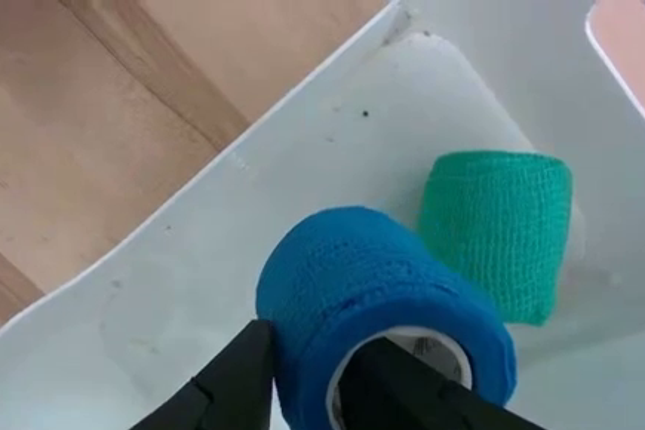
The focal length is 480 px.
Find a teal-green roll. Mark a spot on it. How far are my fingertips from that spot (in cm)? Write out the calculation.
Where the fingertips would meet: at (314, 347), depth ~ 10.9 cm
Teal-green roll: at (497, 230), depth ~ 14.8 cm
Ahead = object depth - fingertip depth = 14.8 - 10.9 = 3.9 cm
Right of the fingertips ~ 6.0 cm
Down from the fingertips ~ -2.9 cm
Straight-line distance = sqrt(ahead**2 + right**2 + down**2) = sqrt(3.9**2 + 6.0**2 + (-2.9)**2) = 7.7 cm
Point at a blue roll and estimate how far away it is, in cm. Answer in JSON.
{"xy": [352, 282], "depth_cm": 8.9}
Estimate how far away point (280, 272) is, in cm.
11.1
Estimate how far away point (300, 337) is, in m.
0.089
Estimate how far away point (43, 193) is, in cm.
17.9
